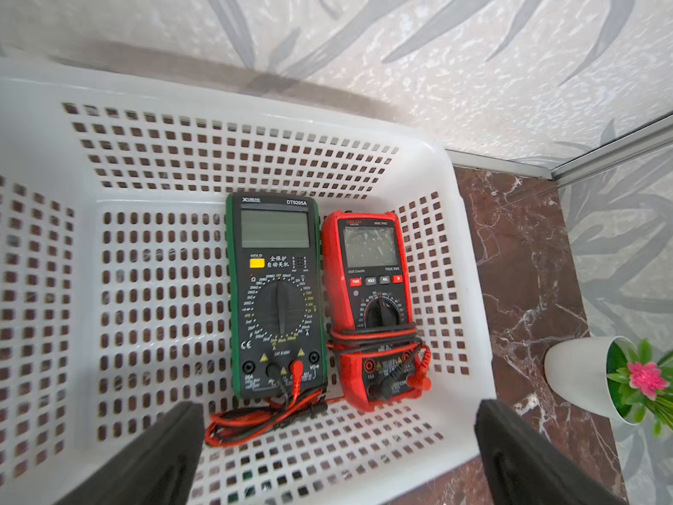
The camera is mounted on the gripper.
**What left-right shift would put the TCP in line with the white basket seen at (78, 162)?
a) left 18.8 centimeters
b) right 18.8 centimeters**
a

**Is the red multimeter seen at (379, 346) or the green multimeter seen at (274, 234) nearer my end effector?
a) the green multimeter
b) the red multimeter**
b

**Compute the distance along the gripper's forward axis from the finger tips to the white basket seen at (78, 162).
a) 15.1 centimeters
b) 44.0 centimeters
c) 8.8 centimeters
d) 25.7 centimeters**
a

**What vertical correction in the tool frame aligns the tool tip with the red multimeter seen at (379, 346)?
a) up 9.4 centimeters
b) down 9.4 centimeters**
b

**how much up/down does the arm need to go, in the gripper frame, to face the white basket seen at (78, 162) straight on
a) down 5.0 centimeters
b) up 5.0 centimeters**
b

